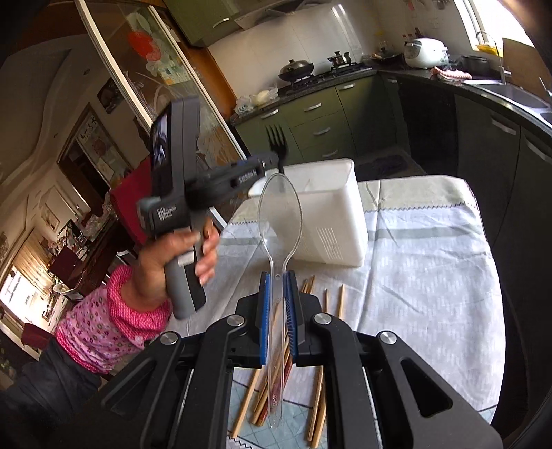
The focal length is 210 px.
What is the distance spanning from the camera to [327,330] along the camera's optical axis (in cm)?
6.9

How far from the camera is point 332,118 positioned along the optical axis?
148.6 centimetres

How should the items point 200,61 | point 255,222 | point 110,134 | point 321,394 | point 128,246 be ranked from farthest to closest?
point 110,134
point 128,246
point 200,61
point 255,222
point 321,394

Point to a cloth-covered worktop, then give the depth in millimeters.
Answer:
[431, 263], 250 millimeters

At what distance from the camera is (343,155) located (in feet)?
5.615

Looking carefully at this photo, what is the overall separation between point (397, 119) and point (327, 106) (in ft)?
1.889

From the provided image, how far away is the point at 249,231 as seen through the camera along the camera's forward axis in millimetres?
511

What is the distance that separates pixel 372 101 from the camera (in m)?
1.335

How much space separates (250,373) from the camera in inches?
10.25

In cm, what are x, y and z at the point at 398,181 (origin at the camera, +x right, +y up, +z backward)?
(26.9, 10.0, -39.7)

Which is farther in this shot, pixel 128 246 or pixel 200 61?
pixel 128 246

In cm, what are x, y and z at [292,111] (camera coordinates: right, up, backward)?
(14.1, 90.3, -147.3)

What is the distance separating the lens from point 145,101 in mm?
729

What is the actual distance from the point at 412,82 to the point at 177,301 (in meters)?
1.398

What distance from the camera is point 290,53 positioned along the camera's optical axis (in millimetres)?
1517

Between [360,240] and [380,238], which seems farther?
[380,238]

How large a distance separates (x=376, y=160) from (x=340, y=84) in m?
0.727

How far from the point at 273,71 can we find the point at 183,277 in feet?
7.037

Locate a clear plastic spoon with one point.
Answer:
(280,211)
